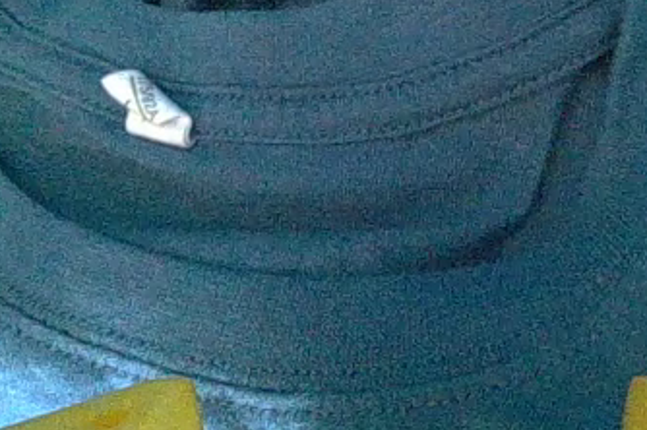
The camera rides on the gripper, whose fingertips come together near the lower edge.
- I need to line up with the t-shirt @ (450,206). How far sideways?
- Right by 0.8 centimeters.
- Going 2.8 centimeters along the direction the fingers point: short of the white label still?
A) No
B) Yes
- B
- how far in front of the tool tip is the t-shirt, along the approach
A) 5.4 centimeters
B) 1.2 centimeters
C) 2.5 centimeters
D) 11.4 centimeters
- A
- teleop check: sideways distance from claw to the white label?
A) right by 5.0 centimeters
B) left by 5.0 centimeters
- B
